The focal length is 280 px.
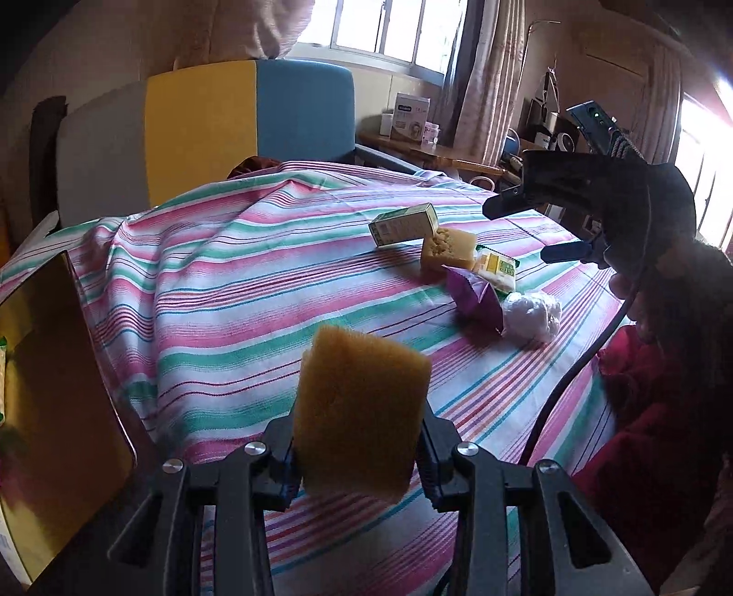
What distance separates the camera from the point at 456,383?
0.600 ft

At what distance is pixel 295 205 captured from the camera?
38.7 cm

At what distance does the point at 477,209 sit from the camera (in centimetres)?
52.1

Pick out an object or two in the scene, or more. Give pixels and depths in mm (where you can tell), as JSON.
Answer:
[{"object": "cracker packet", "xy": [497, 271], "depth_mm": 279}, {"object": "small green box", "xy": [404, 225], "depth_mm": 290}, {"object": "striped cloth", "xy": [238, 284], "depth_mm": 230}, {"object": "cardboard box", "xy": [55, 390]}, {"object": "crumpled white plastic bag", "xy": [532, 314], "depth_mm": 216}, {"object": "purple wrapper", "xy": [474, 296], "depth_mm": 211}]

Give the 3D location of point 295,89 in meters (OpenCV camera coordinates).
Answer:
(-0.223, -0.798, 0.713)

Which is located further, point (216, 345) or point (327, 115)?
point (327, 115)

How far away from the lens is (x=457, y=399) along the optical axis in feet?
0.565

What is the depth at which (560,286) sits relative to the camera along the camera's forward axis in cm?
33.0

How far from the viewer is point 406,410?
84mm

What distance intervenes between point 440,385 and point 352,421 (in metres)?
0.115

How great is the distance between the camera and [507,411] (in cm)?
16.8

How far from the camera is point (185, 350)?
157mm

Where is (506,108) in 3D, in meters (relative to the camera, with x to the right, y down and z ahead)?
(0.900, -1.303, 1.194)

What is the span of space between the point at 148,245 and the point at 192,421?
11.23 inches

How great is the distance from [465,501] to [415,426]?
0.097ft

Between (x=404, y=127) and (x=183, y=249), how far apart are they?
119.6 cm

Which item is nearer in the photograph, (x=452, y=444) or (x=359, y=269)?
(x=452, y=444)

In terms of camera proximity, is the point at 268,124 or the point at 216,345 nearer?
the point at 216,345
